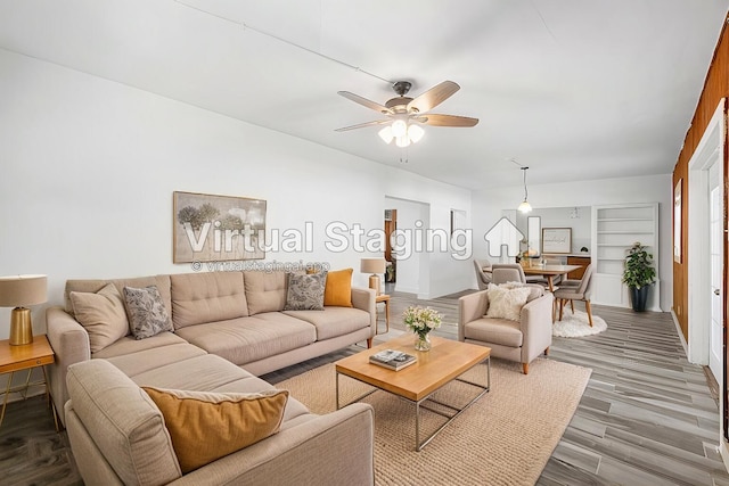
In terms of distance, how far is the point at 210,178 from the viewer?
147 inches

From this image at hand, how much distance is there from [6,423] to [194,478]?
2.52 metres

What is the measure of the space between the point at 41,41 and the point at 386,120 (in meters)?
2.54

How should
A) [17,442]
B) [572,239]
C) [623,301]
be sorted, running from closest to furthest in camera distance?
[17,442]
[623,301]
[572,239]

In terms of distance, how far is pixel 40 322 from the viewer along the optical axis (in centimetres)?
279

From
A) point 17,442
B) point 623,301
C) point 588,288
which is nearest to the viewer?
point 17,442

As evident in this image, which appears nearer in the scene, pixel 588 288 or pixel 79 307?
pixel 79 307

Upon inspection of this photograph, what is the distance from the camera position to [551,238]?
30.5ft

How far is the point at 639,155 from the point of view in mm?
5207

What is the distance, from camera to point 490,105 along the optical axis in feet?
11.2

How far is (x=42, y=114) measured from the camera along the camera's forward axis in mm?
2754

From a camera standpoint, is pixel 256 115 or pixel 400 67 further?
pixel 256 115

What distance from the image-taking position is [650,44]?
234cm

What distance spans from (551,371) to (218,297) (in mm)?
3316

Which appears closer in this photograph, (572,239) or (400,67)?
(400,67)

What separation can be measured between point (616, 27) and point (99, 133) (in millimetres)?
3975

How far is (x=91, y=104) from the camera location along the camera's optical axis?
117 inches

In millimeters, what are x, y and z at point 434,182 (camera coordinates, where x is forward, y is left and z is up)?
(7473, -1501, 1294)

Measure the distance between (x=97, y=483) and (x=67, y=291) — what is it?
7.04 ft

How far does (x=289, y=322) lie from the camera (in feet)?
10.8

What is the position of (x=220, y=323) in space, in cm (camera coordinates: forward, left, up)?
(320, 132, -74)

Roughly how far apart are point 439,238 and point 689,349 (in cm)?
458

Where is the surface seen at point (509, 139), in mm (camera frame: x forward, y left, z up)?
(4520, -1882, 1343)
